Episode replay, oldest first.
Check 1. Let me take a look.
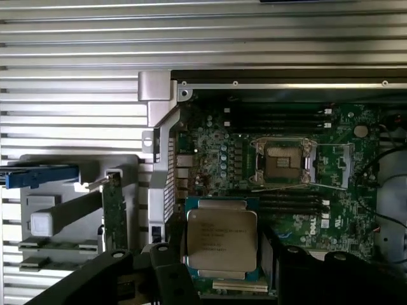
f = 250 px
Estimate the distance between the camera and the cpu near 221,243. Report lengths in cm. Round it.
Maybe 14 centimeters.

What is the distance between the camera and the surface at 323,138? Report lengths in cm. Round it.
It's roughly 38 centimeters from the lens.

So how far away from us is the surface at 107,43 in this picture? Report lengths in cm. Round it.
It's roughly 43 centimeters from the lens.

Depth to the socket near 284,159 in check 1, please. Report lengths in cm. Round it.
That's 39 centimeters.

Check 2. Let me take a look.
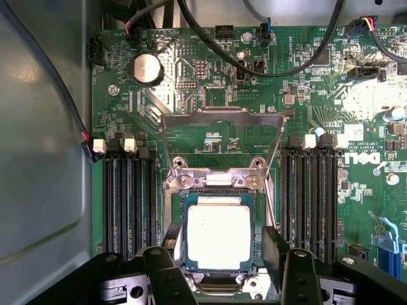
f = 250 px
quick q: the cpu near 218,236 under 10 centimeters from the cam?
no

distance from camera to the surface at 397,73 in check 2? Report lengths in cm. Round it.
Maybe 17 centimeters.

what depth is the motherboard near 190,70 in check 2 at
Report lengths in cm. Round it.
The motherboard near 190,70 in check 2 sits about 18 centimeters away.

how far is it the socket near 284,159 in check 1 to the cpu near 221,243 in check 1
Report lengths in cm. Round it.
Straight line: 28 centimeters.

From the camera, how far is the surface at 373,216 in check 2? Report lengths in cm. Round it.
Roughly 17 centimeters from the viewpoint.

